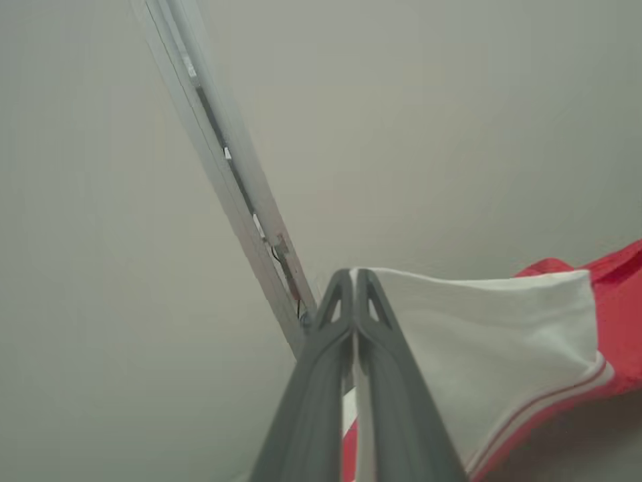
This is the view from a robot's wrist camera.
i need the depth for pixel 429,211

The depth is 58.6 centimetres.

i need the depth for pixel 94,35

The depth is 40.5 centimetres.

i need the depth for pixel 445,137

The depth is 57.0 centimetres.

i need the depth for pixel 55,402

The depth is 45.2 centimetres.

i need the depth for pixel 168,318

The depth is 47.8 centimetres.

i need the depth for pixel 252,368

The depth is 52.7 centimetres.

